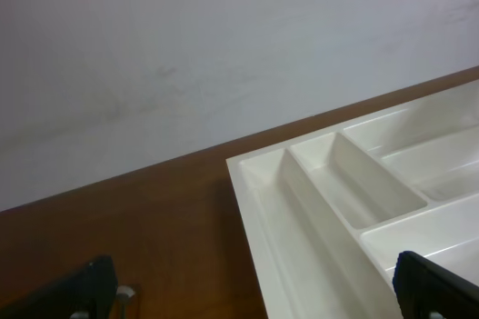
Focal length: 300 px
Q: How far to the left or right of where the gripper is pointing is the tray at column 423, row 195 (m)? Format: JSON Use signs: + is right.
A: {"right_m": 0.161}
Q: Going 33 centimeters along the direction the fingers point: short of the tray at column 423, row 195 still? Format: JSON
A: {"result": false}
